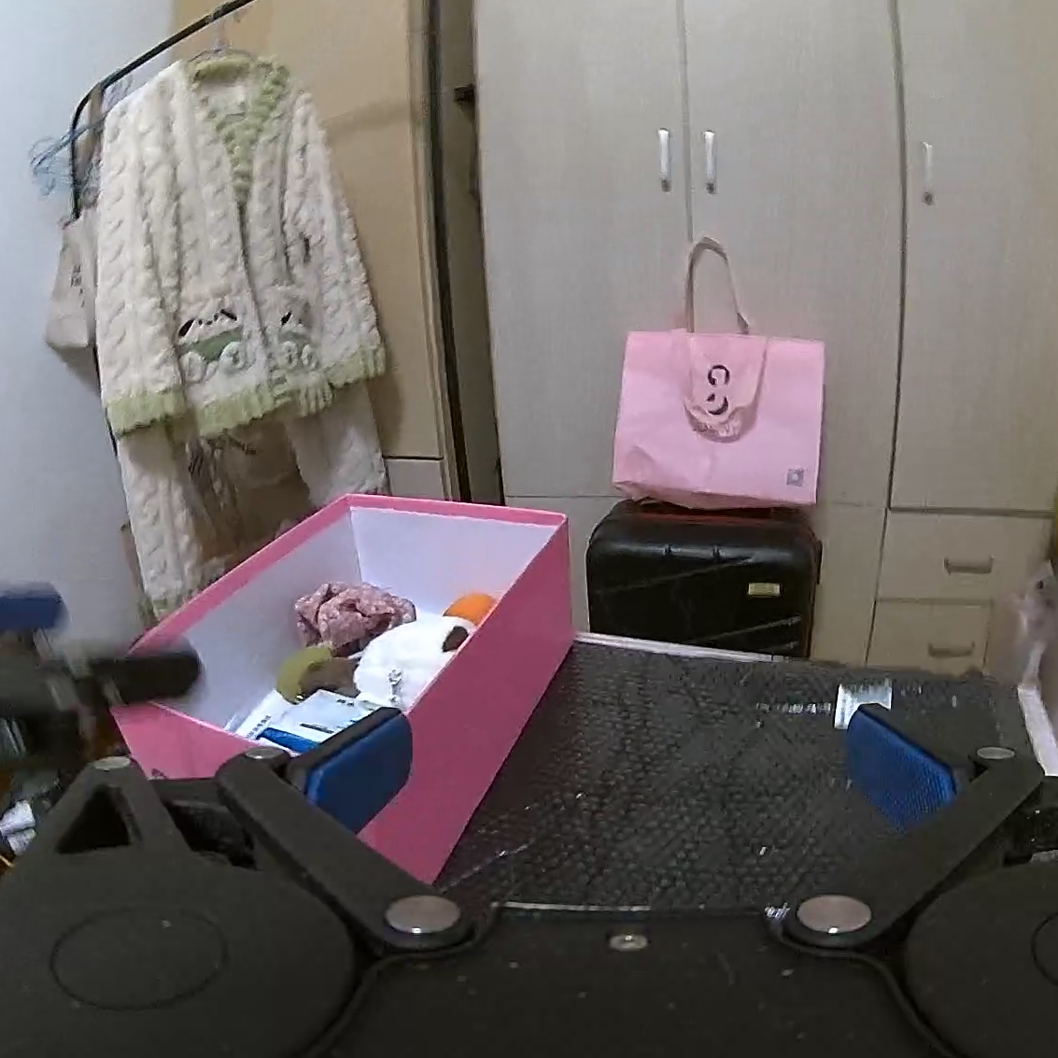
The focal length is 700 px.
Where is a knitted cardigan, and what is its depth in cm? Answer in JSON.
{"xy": [234, 303], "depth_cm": 92.2}
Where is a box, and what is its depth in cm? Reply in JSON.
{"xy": [431, 552], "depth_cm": 55.0}
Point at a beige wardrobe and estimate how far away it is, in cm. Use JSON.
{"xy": [852, 96], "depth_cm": 88.1}
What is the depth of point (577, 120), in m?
0.968
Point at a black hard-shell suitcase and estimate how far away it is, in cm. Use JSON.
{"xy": [732, 581], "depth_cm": 102.0}
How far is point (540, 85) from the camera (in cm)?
94.9
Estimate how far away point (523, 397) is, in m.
1.189
